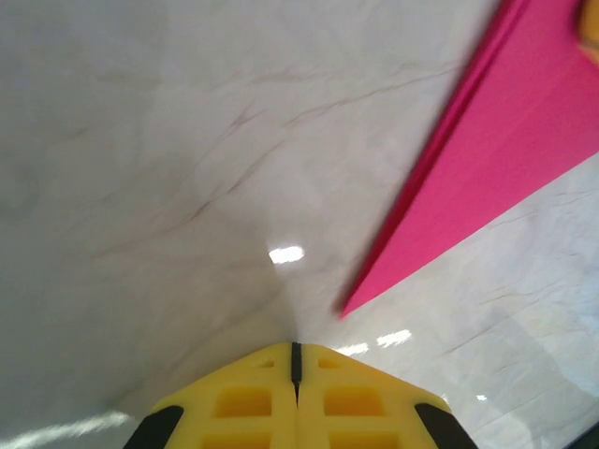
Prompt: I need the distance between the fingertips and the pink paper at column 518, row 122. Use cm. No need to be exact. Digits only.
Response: 9

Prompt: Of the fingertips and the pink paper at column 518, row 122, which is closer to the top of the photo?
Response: the pink paper at column 518, row 122

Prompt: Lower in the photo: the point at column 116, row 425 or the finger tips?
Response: the point at column 116, row 425

